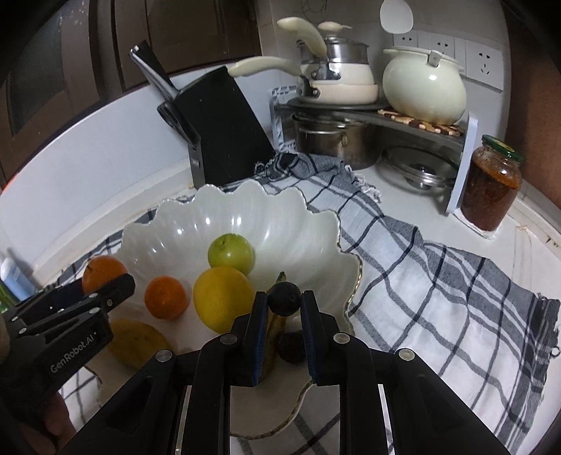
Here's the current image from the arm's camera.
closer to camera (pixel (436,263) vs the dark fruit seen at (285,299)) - The dark fruit seen at (285,299)
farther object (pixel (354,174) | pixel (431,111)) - Pixel (354,174)
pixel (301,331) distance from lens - 15.4 cm
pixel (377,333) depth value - 17.7 cm
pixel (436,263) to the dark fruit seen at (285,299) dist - 20.5 cm
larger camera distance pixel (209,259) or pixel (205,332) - Pixel (209,259)
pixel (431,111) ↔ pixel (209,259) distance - 38.4 cm
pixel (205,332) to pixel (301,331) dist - 10.0 cm
